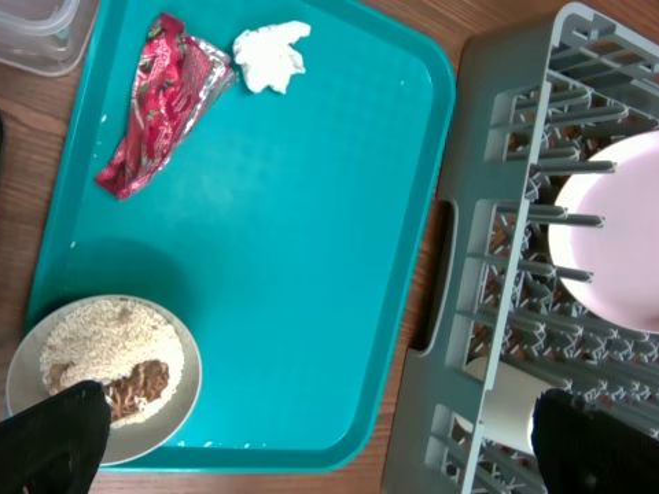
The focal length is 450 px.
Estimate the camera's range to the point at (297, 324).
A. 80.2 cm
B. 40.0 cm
B. 40.0 cm
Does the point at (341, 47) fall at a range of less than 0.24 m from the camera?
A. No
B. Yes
A. No
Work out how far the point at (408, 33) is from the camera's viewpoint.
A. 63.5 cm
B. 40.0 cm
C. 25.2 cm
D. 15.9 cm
B. 40.0 cm
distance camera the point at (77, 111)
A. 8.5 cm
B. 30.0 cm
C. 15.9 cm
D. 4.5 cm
B. 30.0 cm
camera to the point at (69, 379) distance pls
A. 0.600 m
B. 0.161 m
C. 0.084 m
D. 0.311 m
D. 0.311 m
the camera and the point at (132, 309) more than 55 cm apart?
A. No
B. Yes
A. No
